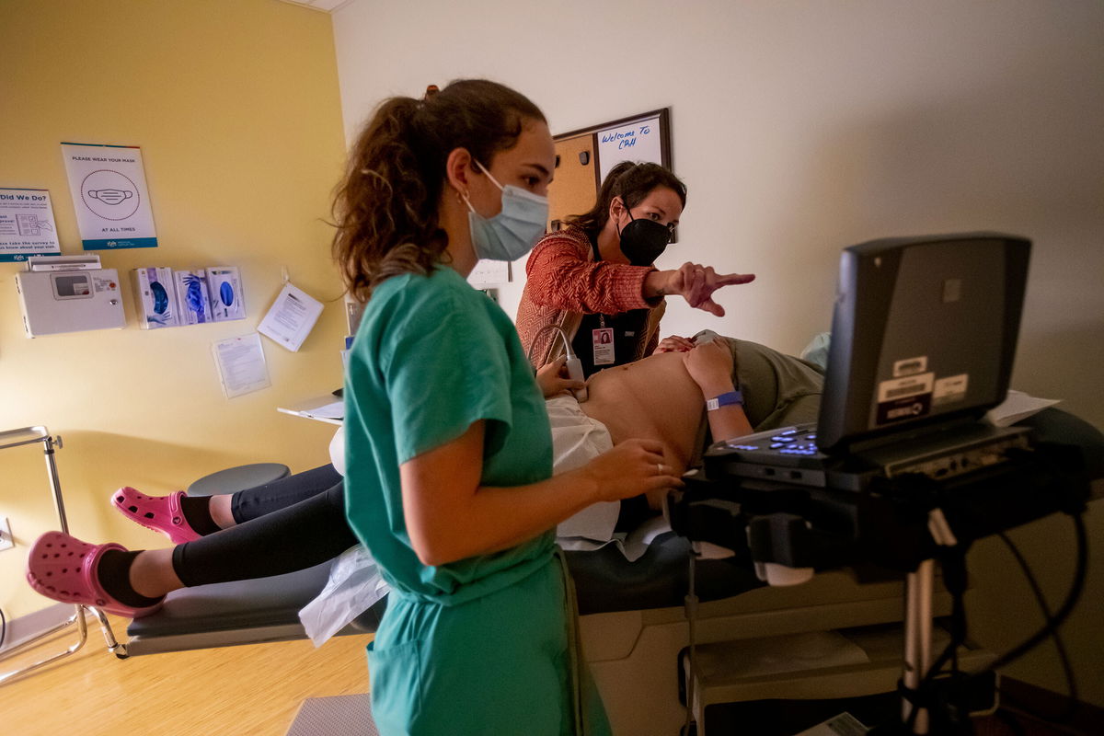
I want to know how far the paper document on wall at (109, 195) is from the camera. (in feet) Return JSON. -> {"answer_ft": 7.4}
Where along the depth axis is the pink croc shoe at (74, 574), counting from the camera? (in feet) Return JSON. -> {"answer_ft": 4.6}
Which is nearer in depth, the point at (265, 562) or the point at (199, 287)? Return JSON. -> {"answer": "point at (265, 562)"}
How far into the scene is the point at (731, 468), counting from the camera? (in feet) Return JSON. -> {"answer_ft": 2.8}
